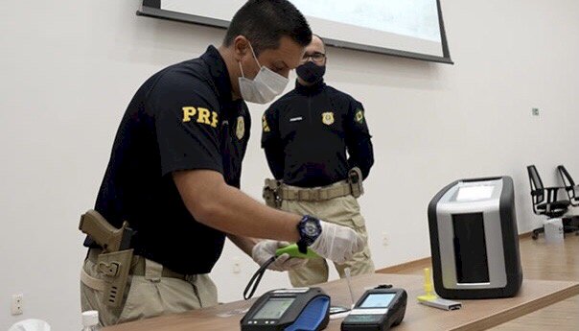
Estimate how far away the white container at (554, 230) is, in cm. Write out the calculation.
Edge pixels: (555, 217), (555, 243)
Physical span ≈ 27.4 cm
Span in pixels = 243 − 217 = 26 px
Focal length ≈ 600 px
Distance from the camera = focal length × physical span ÷ span in pixels = 600 × 27.4 ÷ 26 = 632.3 cm
